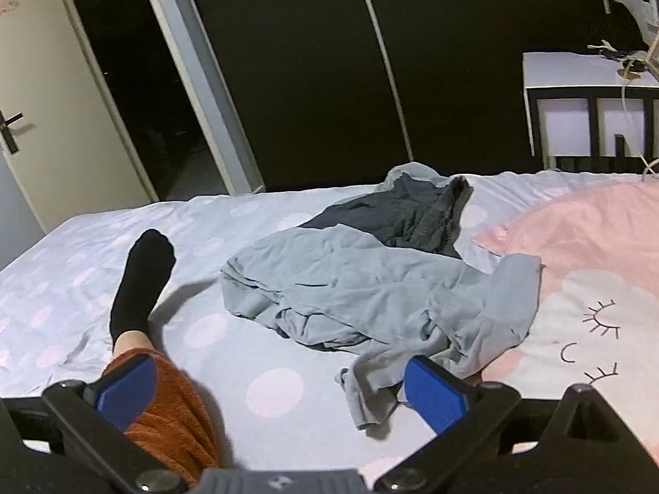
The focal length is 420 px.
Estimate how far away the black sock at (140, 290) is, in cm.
69.3
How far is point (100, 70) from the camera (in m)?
2.264
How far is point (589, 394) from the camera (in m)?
0.073
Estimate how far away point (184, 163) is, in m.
3.523
